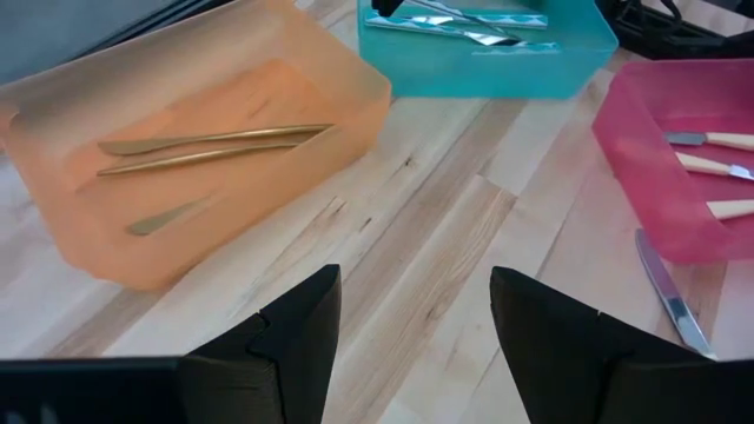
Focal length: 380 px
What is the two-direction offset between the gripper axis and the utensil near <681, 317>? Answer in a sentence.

Go 220 millimetres to the right and 117 millimetres down.

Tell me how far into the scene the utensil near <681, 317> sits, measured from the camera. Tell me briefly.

About 289 millimetres.

